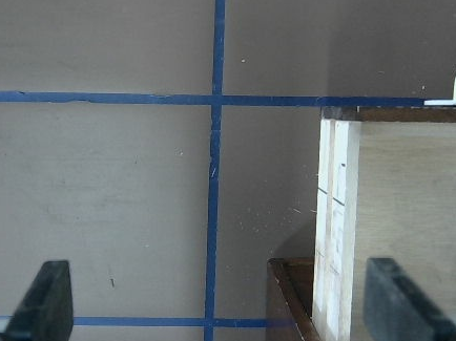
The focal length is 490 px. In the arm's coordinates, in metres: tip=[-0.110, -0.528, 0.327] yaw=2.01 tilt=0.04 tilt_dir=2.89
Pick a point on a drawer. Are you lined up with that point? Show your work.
Drawer: at (427, 242)
Spot straight below the gripper: (193, 126)
Offset right in the image ≈ 0.174 m
Offset up in the image ≈ -0.075 m
Image right, in the arm's axes = (cos(yaw), sin(yaw)) = (cos(2.01), sin(2.01)) = (-0.425, 0.905)
Image up, in the arm's axes = (-sin(yaw), cos(yaw)) = (-0.905, -0.425)
Move = offset right × image right + offset up × image up = 0.174 × (-0.425, 0.905) + (-0.075) × (-0.905, -0.425) = (-0.006, 0.189) m
New position = tip + move = (-0.110, -0.528) + (-0.006, 0.189) = (-0.116, -0.339) m
Length of the move = √((-0.006)² + 0.189²) = 0.189 m
Lined up (within 0.02 m)? 0.189 ≥ 0.02, so no
